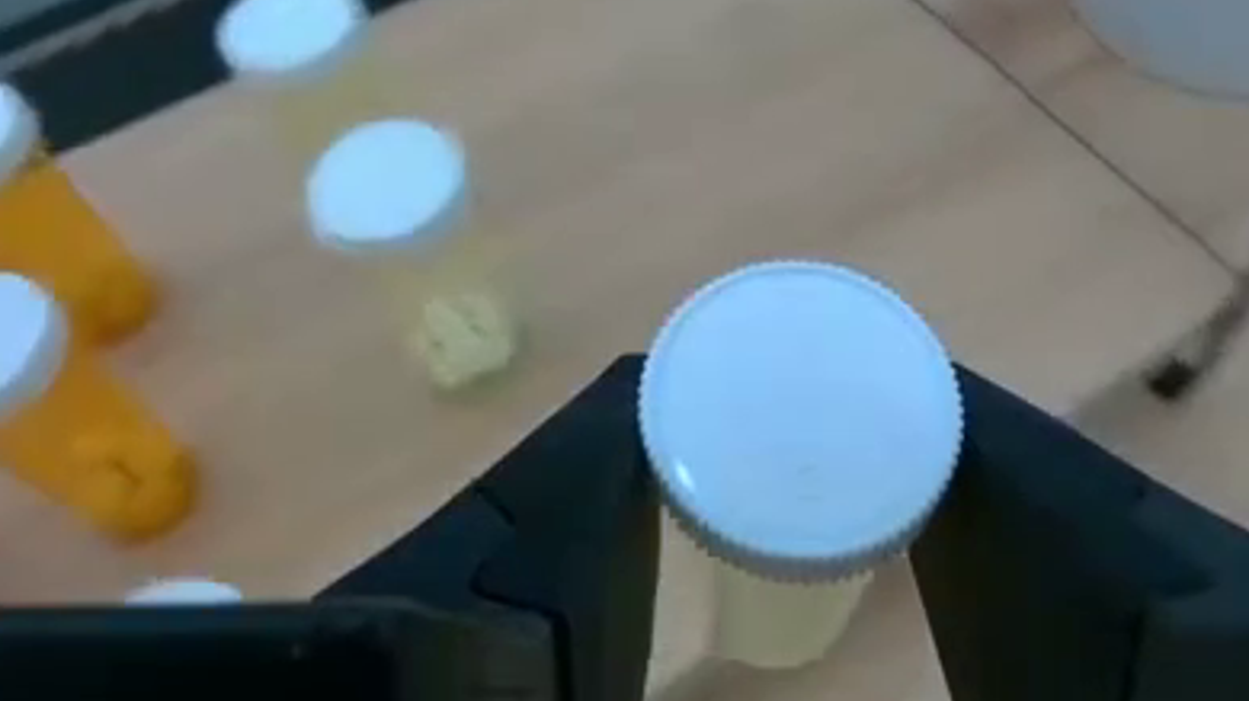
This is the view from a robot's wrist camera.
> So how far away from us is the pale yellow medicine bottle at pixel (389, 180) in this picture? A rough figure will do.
~18 cm
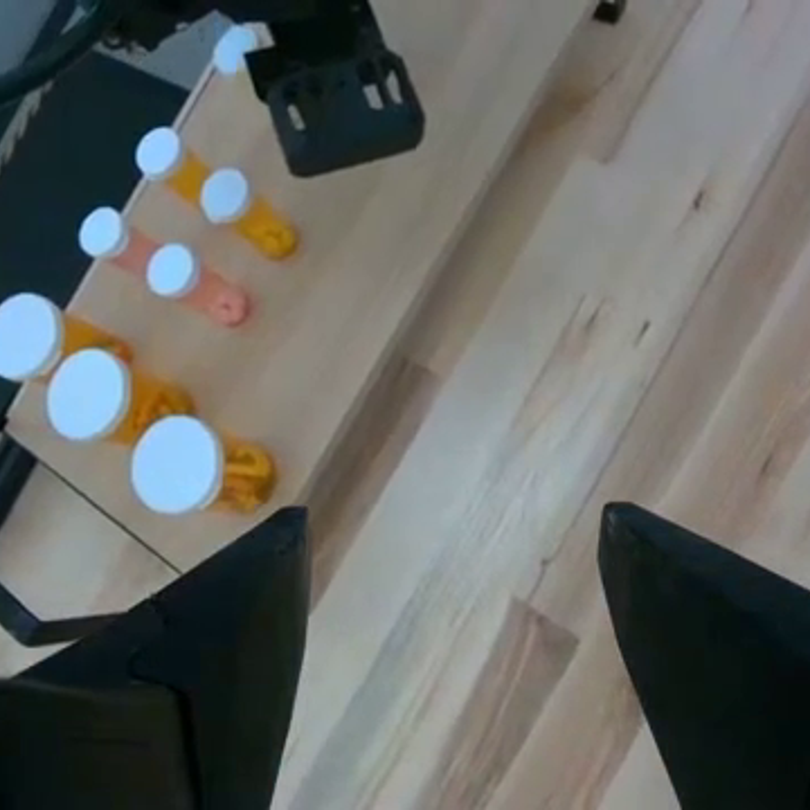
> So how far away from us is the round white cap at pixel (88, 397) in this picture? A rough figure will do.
~35 cm
